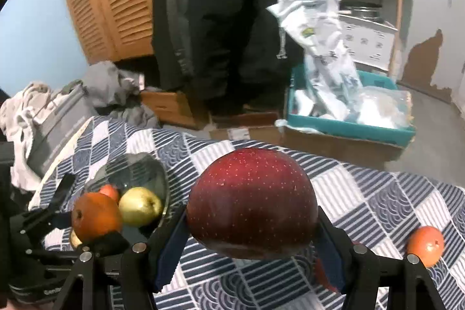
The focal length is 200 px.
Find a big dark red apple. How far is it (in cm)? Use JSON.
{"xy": [252, 200], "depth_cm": 7.9}
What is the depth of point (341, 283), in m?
0.059
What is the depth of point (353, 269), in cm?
6.1
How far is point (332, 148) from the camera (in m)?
0.481
